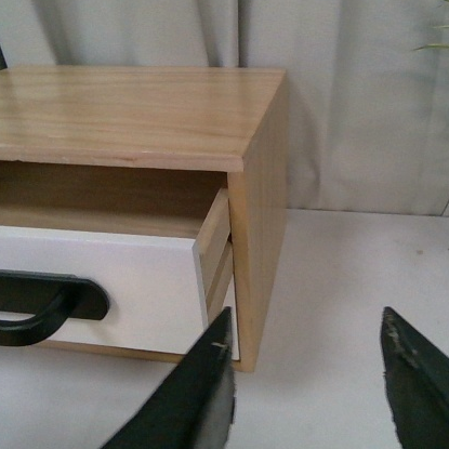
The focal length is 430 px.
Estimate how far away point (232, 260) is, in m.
0.310
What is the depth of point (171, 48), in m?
0.504
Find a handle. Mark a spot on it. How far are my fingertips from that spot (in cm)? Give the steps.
Where the fingertips would meet: at (297, 317), depth ≈ 10.0 cm
Handle: at (79, 296), depth ≈ 23.0 cm
Ahead = object depth − fingertip depth = 23.0 − 10.0 = 13.0 cm
Right of the fingertips ≈ -10.7 cm
Down from the fingertips ≈ 1.9 cm
Distance = √(ahead² + right² + down²) = √(13.0² + (-10.7)² + 1.9²) = 16.9 cm
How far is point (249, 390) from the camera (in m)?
0.366
